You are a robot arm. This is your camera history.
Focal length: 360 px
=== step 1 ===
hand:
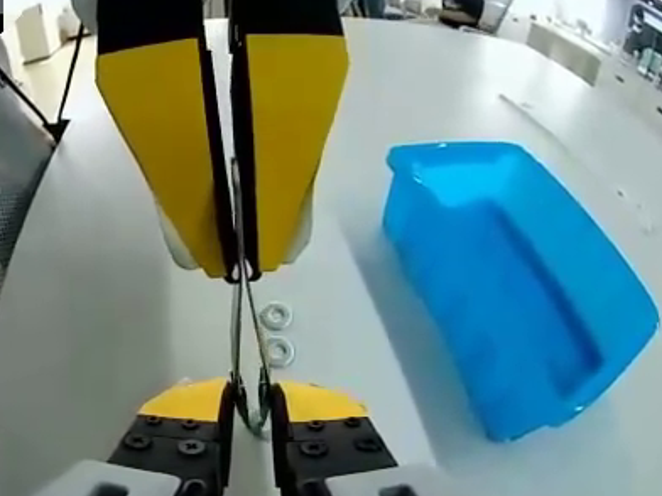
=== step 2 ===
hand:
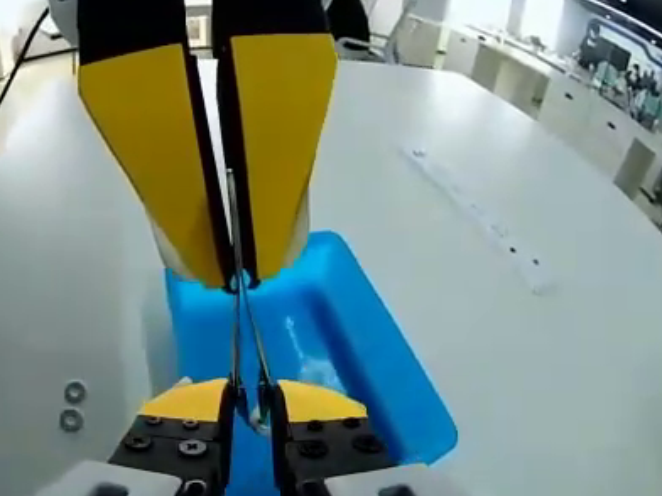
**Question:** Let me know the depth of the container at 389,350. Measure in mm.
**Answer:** 206 mm

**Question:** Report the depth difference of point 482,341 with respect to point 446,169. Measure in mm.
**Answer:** -204 mm

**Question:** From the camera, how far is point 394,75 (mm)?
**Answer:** 821 mm

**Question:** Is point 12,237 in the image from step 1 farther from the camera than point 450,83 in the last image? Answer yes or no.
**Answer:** no

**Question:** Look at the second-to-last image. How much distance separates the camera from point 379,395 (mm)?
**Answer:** 154 mm

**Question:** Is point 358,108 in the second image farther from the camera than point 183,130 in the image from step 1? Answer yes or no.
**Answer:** yes

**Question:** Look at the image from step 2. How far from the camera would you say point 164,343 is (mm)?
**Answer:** 216 mm

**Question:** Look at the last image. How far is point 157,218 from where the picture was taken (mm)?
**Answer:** 56 mm

